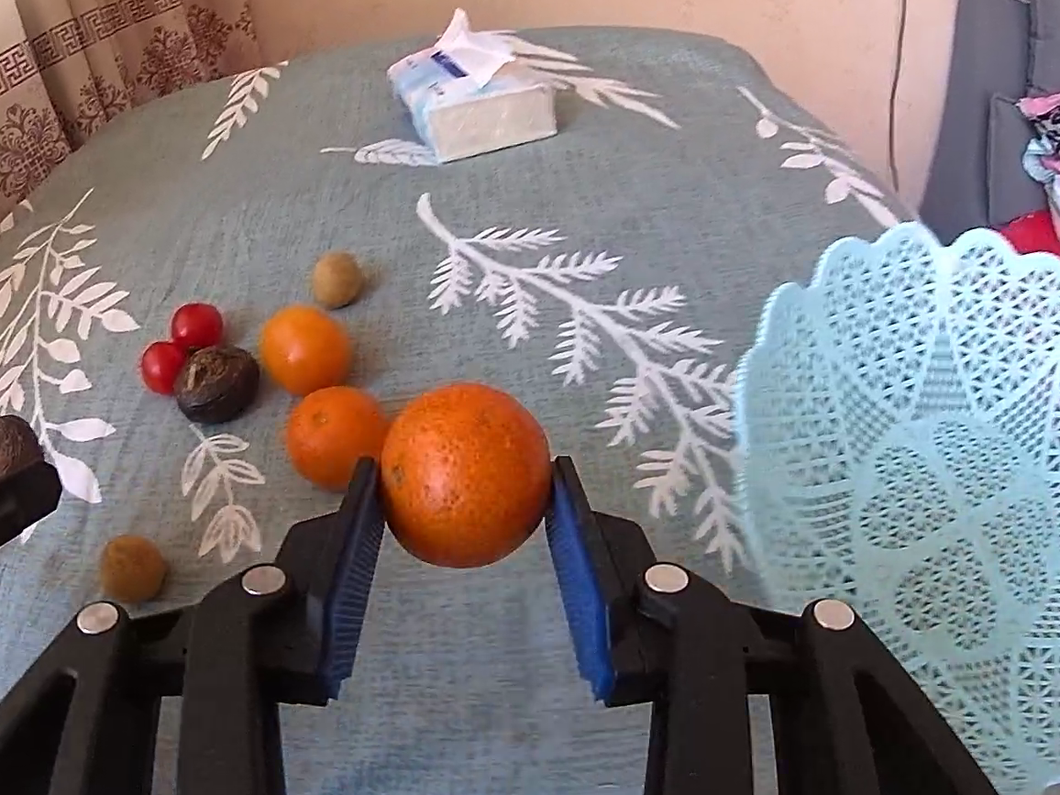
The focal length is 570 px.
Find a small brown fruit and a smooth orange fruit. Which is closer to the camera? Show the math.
Small brown fruit: at (132, 566), depth ~ 16.8 cm
Smooth orange fruit: at (463, 462), depth ~ 10.3 cm
Compare the depths: 10.3 < 16.8
Closer to the camera: smooth orange fruit
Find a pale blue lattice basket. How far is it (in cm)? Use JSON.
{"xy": [926, 483], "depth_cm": 15.1}
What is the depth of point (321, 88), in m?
0.496
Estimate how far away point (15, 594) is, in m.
0.171
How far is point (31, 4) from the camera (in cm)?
46.1
